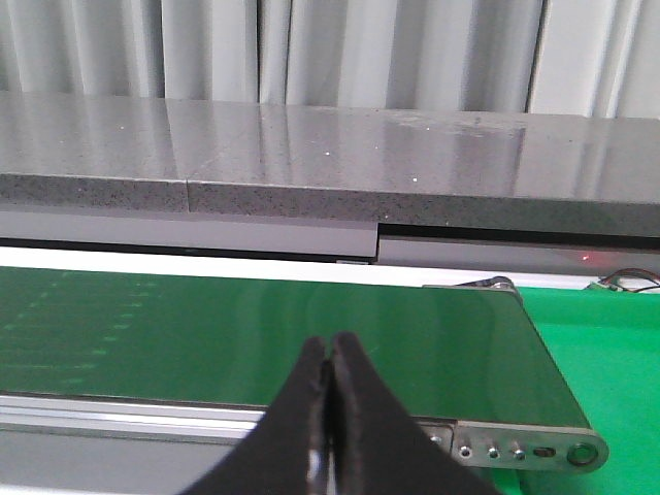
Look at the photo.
Operator: How far does the surface at (331, 79) lie from the point of view of this shot? [millimeters] No need to be exact.
Robot: 1162 millimetres
Operator: Less than 200 millimetres between the lens and the surface at (492, 295)?
Robot: nope
Operator: What is the depth value of the surface at (497, 401)? [millimeters] No need to be exact.
Robot: 290 millimetres
Operator: Which is the far one, the surface at (493, 273) or the surface at (303, 72)?
Robot: the surface at (303, 72)
Operator: In this image, which is closer: the surface at (298, 386) or the surface at (46, 315)?
Robot: the surface at (298, 386)
